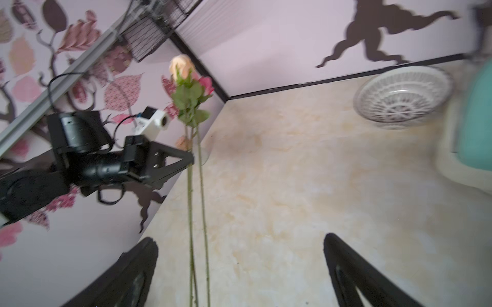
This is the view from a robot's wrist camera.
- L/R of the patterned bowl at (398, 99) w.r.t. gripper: Right
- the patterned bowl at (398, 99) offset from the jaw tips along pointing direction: 25.7 cm
